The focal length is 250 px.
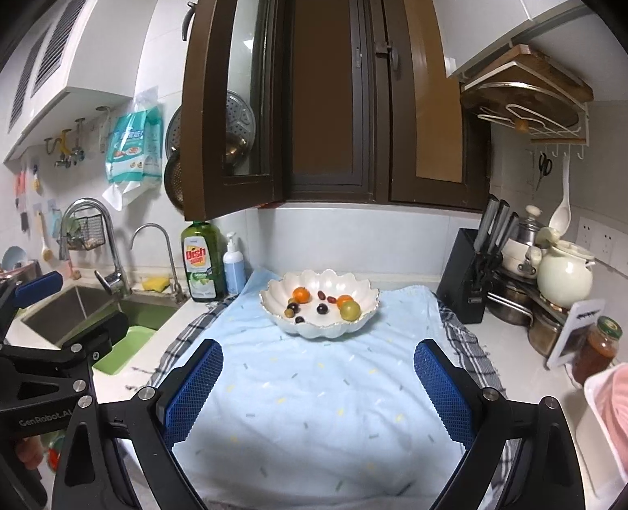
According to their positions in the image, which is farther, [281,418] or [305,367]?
[305,367]

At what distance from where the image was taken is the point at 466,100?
1.460 feet

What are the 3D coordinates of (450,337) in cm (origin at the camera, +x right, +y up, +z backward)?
(31.7, -18.8, -49.6)

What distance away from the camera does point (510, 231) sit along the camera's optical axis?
1.378ft

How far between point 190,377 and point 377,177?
0.713m

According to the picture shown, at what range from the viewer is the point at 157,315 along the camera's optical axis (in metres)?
0.692

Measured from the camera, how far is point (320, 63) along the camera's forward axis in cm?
66.0

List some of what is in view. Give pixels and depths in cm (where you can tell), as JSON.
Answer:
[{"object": "bowl", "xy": [274, 308]}, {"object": "jar", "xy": [600, 346]}, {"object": "green fruit", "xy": [350, 310], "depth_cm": 55.6}, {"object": "blue towel", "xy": [315, 394], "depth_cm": 36.7}]

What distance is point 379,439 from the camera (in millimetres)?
273

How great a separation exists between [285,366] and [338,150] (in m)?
0.648

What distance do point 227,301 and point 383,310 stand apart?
42.6 cm

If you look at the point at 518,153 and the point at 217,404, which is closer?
the point at 217,404

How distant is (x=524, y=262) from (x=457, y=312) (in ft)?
0.758

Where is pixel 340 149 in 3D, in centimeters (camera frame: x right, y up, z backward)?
(8.2, 34.1, -75.7)

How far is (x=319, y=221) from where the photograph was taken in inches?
26.93

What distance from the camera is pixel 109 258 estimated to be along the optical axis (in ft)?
2.593

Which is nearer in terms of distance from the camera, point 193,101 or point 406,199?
point 193,101

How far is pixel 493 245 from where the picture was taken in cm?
45.4
